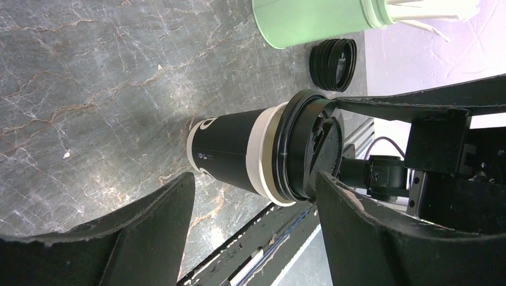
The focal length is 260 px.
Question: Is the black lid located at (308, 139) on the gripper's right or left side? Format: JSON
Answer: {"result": "right"}

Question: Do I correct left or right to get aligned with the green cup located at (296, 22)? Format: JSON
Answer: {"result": "right"}

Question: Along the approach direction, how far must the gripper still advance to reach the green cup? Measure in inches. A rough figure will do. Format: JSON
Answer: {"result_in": 9}

